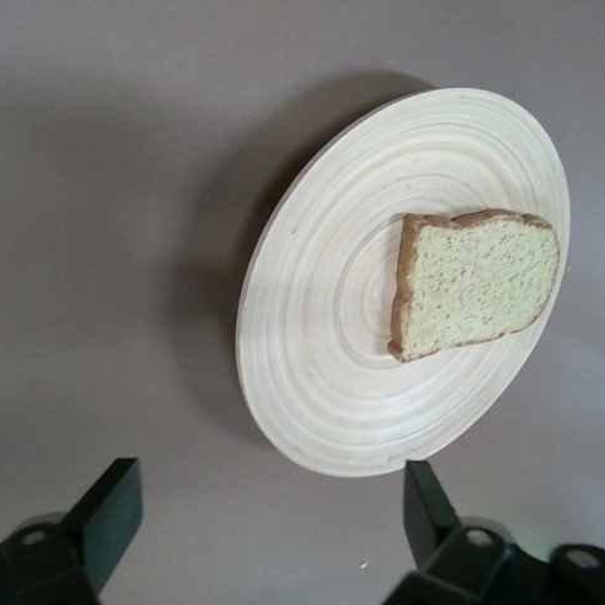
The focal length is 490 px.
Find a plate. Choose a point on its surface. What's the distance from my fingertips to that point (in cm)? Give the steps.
Where the fingertips would meet: at (272, 492), depth ≈ 16.4 cm
Plate: at (347, 410), depth ≈ 39.8 cm
Ahead = object depth - fingertip depth = 39.8 - 16.4 = 23.4 cm
Right of the fingertips ≈ 4.7 cm
Down from the fingertips ≈ 2.1 cm
Straight-line distance = √(ahead² + right² + down²) = √(23.4² + 4.7² + 2.1²) = 24.0 cm
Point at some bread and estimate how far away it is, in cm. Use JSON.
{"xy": [477, 274], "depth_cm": 38.7}
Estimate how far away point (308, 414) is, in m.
0.370
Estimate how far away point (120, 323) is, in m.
0.300
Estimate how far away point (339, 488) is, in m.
0.473
